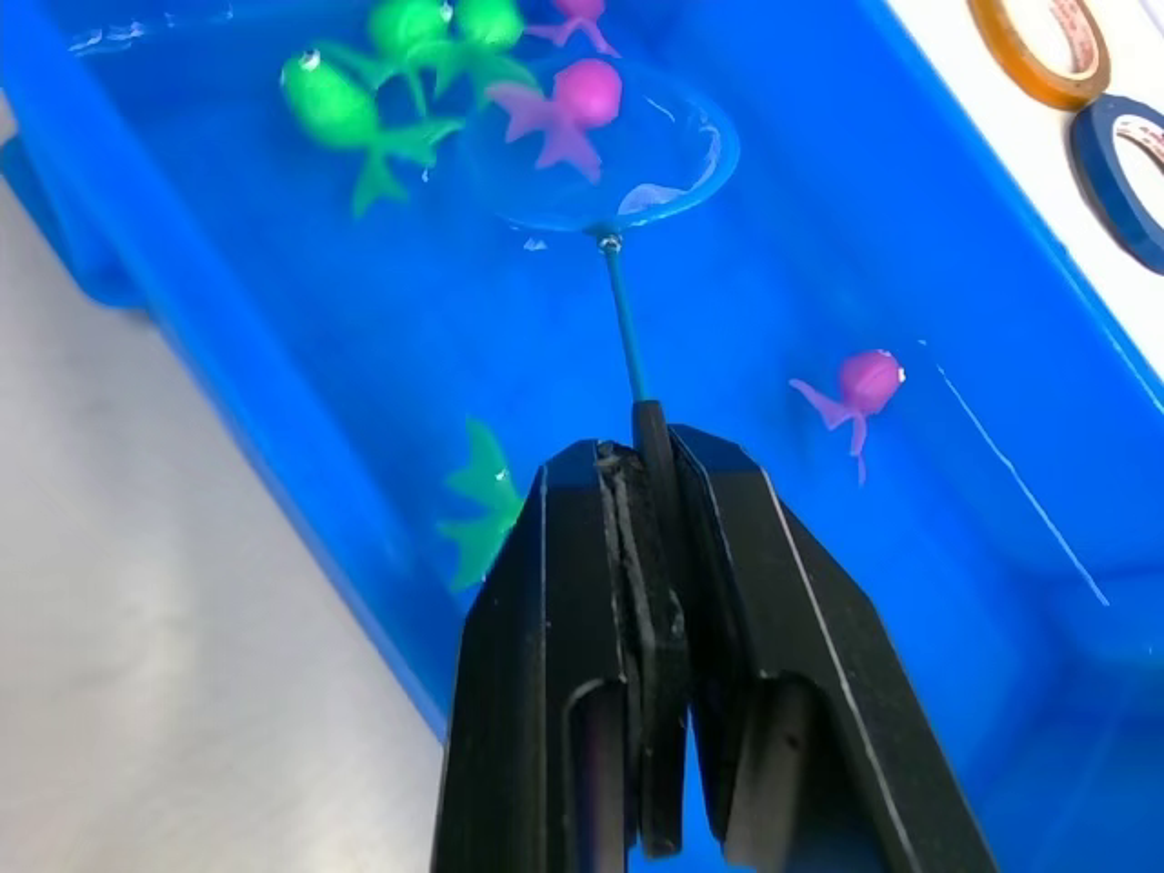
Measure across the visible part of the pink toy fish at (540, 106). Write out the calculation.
Real size ≈ 3.1 cm
Endpoints: (485, 92), (609, 124)
Size in the image = √((609 - 485)² + (124 - 92)²) = 128 px
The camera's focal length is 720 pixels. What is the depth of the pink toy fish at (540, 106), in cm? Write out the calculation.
Depth = focal length · real size / size in the image = 720 · 3.1 / 128 = 17.4 cm
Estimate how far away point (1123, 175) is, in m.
0.371
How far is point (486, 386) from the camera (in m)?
0.173
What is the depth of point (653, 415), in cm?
9.5
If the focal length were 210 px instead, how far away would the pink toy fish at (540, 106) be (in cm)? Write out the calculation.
Depth = focal length · real size / size in the image = 210 · 3.1 / 128 = 5.1 cm
